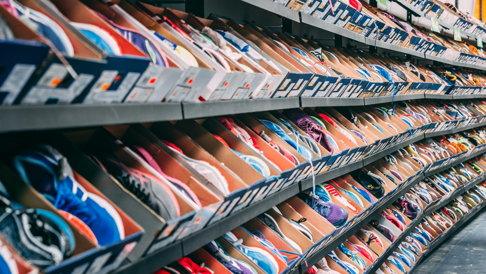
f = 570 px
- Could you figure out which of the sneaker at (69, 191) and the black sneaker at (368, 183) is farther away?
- Probably the black sneaker.
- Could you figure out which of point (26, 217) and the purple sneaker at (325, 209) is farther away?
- Probably the purple sneaker at (325, 209).
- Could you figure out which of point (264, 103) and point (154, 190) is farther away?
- Probably point (264, 103).
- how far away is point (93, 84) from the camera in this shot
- Around 3.5 feet.
